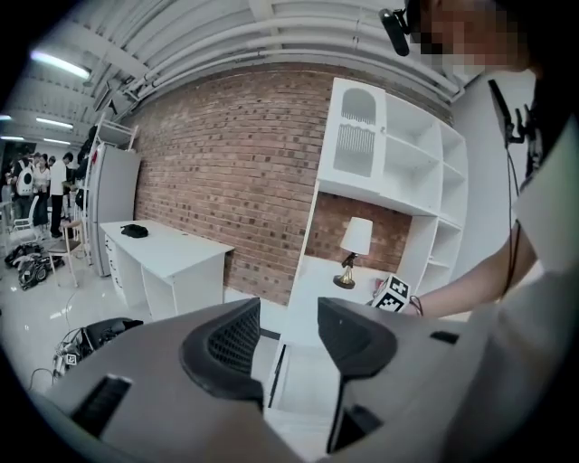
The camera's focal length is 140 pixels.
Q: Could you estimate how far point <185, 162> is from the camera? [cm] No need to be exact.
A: 108
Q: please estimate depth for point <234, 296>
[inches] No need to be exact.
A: 44
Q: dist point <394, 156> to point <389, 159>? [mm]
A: 55
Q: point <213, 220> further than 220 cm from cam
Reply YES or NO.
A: NO
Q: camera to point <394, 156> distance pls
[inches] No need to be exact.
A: 27
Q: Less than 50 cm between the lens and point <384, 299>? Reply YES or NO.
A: YES
